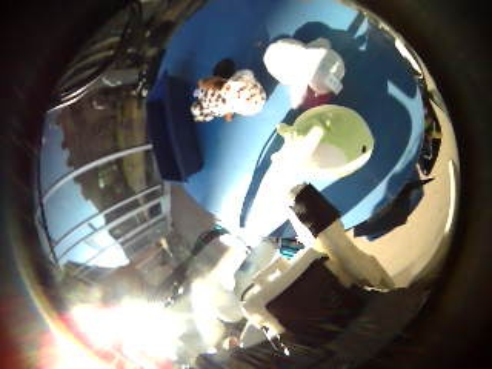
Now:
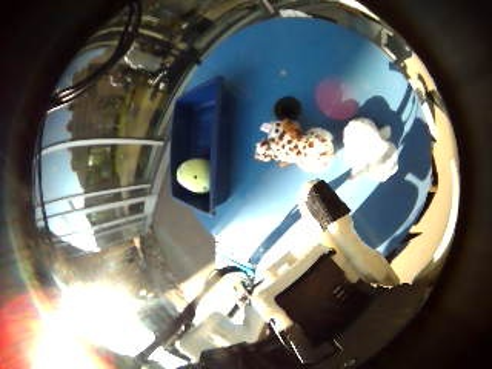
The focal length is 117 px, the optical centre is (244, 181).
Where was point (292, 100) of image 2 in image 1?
[226, 62]
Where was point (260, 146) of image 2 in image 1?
[194, 109]
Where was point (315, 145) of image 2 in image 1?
[233, 86]
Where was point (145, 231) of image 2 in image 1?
[168, 230]
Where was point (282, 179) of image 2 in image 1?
[233, 132]
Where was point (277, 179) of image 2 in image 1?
[229, 134]
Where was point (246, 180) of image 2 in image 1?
[210, 146]
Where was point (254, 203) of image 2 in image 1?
[222, 165]
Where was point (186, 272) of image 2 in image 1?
[212, 260]
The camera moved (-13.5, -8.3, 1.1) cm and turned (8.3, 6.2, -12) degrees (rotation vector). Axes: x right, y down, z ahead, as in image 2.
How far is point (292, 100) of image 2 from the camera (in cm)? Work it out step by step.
Match in image 1: (226, 62)
Lens distortion: too large to triangulate
Depth by eye ≈ 25.1 cm
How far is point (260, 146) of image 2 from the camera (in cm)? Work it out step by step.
Match in image 1: (194, 109)
Lens distortion: too large to triangulate
Depth by eye ≈ 22.3 cm
